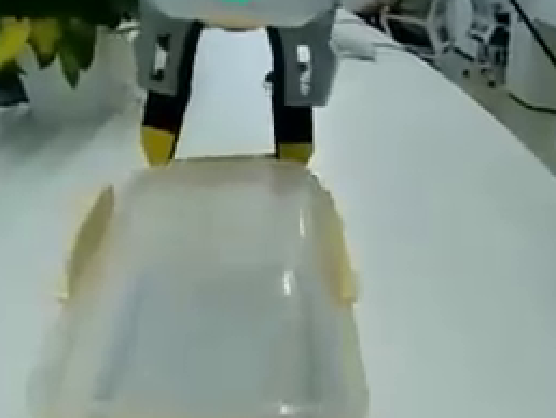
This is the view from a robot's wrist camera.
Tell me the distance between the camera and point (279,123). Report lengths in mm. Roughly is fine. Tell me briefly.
About 242 mm.
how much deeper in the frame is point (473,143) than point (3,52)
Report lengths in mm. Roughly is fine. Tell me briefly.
Roughly 79 mm farther from the camera.
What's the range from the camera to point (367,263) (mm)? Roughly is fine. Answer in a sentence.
Its depth is about 292 mm.
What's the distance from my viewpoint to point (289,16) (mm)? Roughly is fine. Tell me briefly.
147 mm or so.
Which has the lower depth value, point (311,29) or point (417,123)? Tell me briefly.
Looks like point (311,29).
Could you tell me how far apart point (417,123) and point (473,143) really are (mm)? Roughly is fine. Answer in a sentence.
I'd say 73 mm.
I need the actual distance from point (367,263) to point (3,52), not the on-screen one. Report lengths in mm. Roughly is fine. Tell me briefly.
Roughly 404 mm in a straight line.
